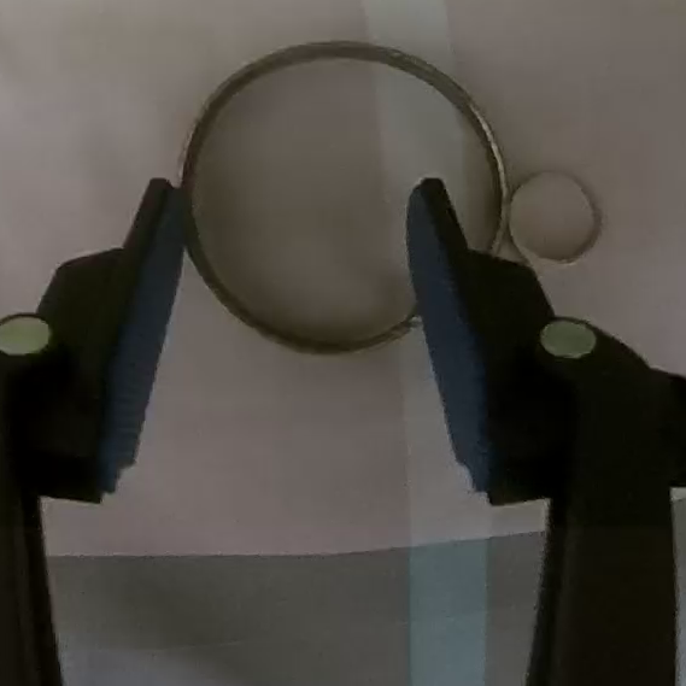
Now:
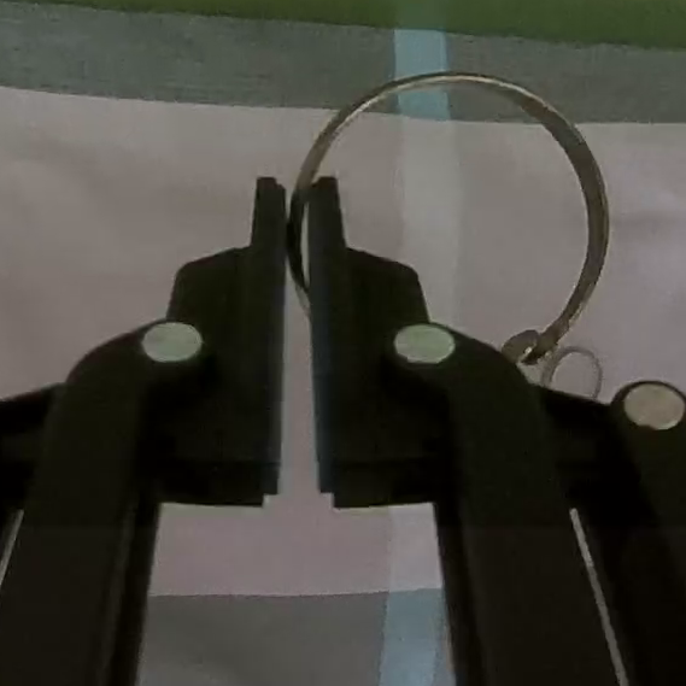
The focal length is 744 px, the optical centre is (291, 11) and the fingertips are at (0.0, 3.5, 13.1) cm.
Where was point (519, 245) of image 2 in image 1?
[534, 29]
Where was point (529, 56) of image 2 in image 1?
out of view
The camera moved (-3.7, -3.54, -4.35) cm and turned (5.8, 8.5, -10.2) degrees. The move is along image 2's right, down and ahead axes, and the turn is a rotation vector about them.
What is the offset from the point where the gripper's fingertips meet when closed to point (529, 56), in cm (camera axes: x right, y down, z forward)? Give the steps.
Same point in image 1: out of view, so can't triangulate
Depth by eye ≈ 20.6 cm
Right of the camera ≈ 6.9 cm
Down from the camera ≈ 1.3 cm
From the fingertips = (right, down, depth) - fingertips = (6.9, 1.3, 20.6) - (0.0, 3.5, 13.1) = (6.9, -2.2, 7.5) cm
Is that point where the fingertips would close? no
